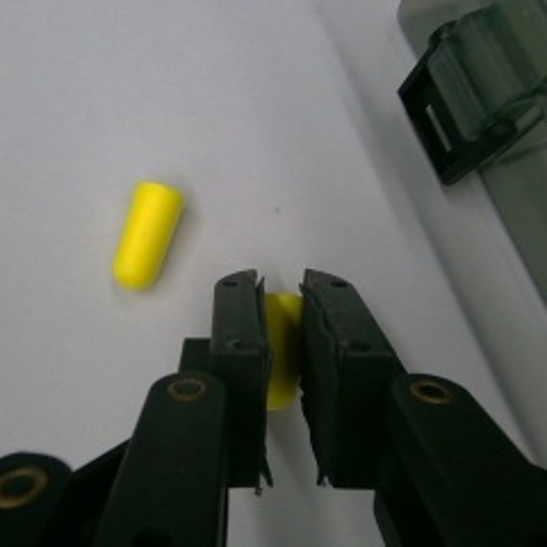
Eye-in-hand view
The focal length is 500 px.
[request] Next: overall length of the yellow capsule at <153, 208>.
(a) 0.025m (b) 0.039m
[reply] a
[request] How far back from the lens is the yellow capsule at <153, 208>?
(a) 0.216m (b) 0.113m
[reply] b
